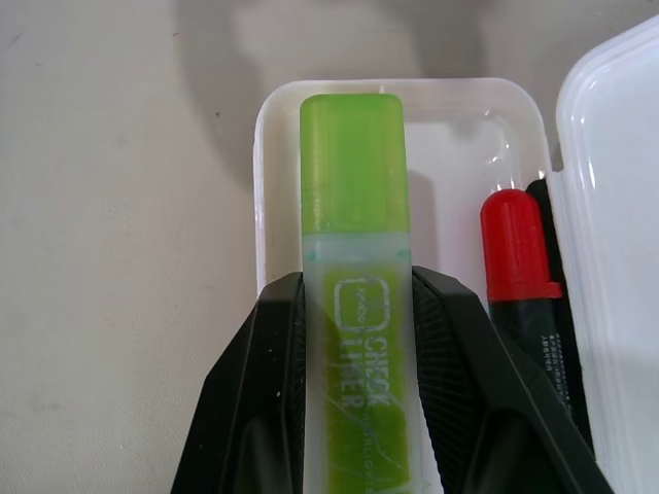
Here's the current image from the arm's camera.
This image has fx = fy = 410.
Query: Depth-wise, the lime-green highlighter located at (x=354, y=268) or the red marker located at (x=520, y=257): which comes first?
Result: The lime-green highlighter
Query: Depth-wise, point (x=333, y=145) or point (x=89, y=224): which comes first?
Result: Point (x=333, y=145)
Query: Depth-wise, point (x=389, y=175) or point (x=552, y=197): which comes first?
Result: Point (x=389, y=175)
